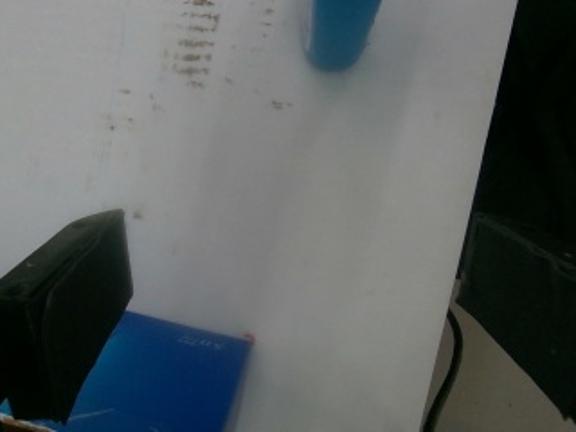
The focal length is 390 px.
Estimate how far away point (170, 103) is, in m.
0.318
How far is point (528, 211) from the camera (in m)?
0.400
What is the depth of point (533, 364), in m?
0.075
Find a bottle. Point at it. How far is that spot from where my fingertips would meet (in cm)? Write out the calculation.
Where the fingertips would meet: pixel (289, 242), depth ≈ 11.4 cm
Bottle: pixel (337, 31), depth ≈ 24.2 cm
Forward = object depth - fingertip depth = 24.2 - 11.4 = 12.8 cm
Right of the fingertips ≈ 4.1 cm
Down from the fingertips ≈ -12.2 cm
Straight-line distance = √(forward² + right² + down²) = √(12.8² + 4.1² + (-12.2)²) = 18.2 cm
